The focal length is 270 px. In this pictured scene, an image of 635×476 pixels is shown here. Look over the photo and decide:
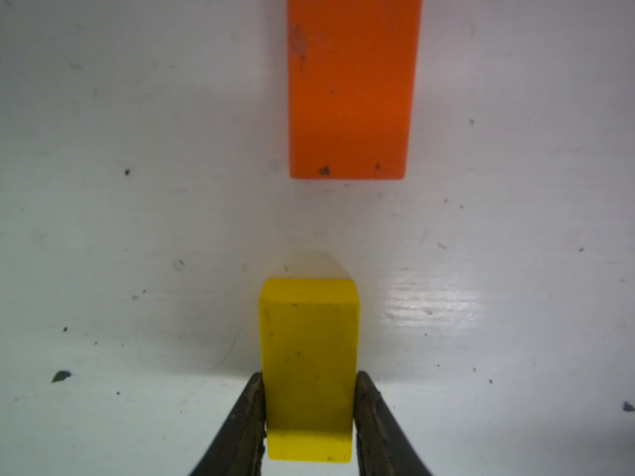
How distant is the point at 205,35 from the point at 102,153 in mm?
45

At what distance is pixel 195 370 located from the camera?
0.340ft

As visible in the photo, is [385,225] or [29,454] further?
[29,454]

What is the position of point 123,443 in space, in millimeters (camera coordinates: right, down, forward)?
(-85, 84, 116)

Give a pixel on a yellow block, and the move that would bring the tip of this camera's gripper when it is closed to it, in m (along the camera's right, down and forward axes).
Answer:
(308, 354), offset (-0.001, -0.016, -0.013)

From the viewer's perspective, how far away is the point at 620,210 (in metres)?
0.08

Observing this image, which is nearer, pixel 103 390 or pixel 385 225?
pixel 385 225

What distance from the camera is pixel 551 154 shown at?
0.252 ft

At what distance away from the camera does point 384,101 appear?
0.06 m

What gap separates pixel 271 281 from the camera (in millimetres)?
88

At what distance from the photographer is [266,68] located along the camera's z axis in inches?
2.86

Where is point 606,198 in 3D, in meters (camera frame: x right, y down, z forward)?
(0.085, -0.011, 0.080)

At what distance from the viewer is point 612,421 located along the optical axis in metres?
0.10

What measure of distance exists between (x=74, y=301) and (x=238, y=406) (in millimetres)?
72

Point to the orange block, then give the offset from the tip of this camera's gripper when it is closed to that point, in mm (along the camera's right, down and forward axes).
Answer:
(348, 90), offset (9, -82, -33)

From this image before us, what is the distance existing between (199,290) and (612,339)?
5.67 inches

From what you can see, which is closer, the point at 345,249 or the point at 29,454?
the point at 345,249

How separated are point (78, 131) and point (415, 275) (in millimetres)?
112

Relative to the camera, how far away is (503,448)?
0.365 feet
